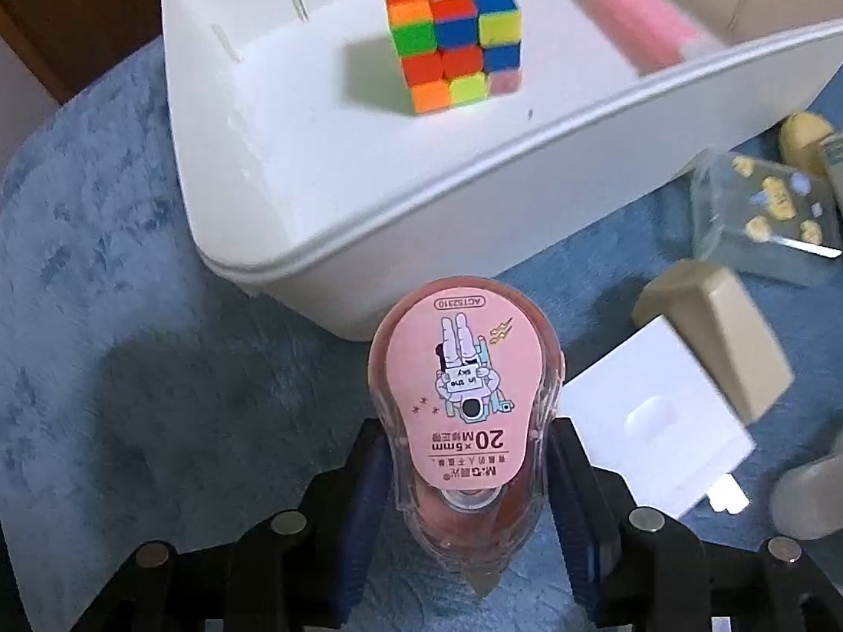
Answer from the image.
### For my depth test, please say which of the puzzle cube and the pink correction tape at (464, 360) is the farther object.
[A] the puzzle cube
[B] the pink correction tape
A

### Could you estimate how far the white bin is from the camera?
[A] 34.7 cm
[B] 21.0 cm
B

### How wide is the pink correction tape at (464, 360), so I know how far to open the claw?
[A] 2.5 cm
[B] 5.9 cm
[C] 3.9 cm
C

